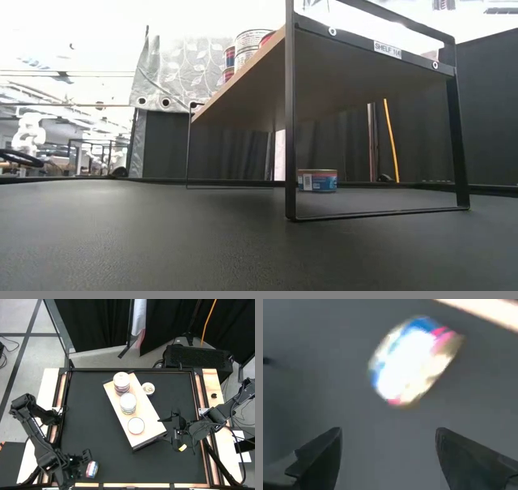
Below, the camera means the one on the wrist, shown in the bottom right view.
The separation between the fingertips and the can @ [415, 360] measures 7.9 cm.
